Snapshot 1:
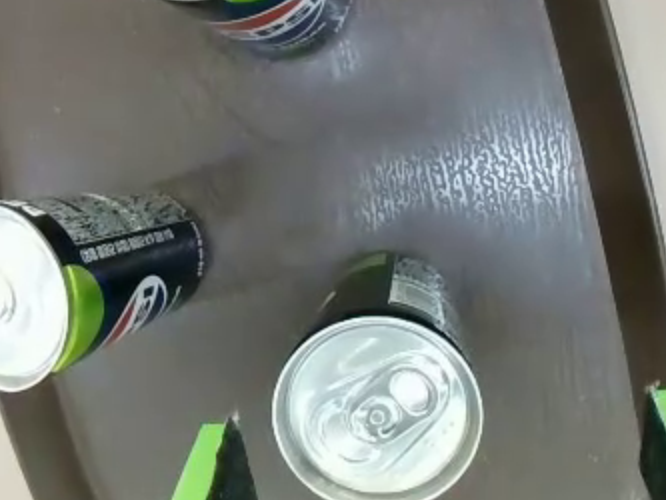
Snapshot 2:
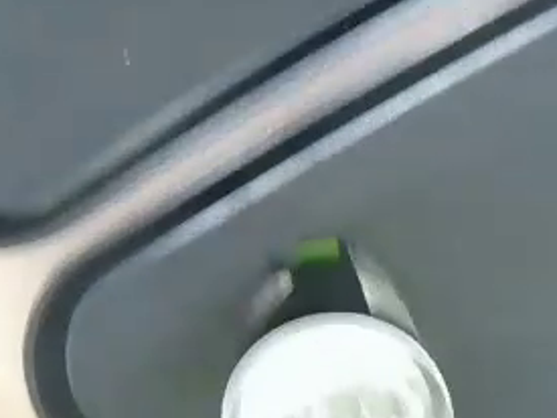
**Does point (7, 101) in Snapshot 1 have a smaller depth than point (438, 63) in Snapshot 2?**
no

